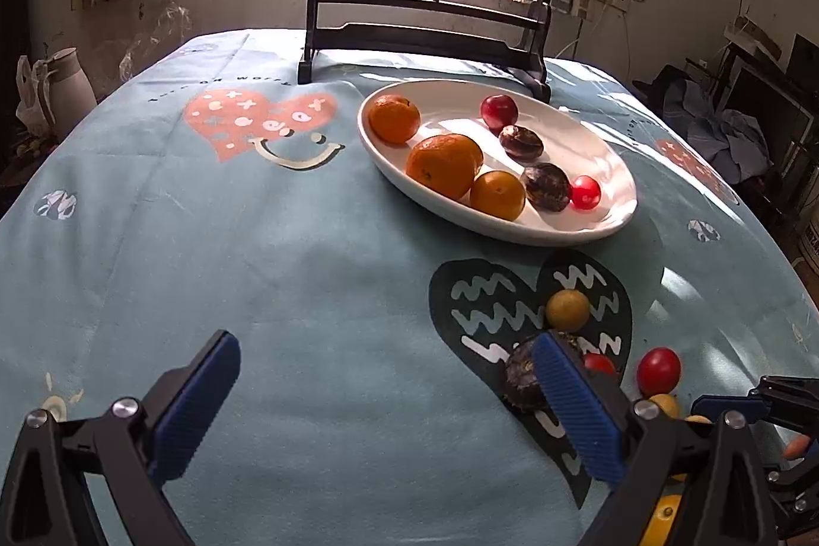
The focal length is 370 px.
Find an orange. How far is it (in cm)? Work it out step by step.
Location: (392, 115)
Edge pixels: (374, 101), (413, 135)
Size in pixels = sqrt((413 - 374)**2 + (135 - 101)**2) = 52 px
True size ~ 4.4 cm
Depth = focal length * true size / size in pixels = 370 * 4.4 / 52 = 31.3 cm
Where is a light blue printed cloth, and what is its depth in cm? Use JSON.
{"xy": [360, 479], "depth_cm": 12.7}
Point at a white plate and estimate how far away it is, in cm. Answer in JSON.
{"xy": [449, 105], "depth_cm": 37.8}
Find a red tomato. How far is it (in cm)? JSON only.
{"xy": [659, 367], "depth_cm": 15.2}
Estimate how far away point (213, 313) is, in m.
0.177
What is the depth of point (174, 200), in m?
0.229
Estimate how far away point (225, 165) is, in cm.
26.5
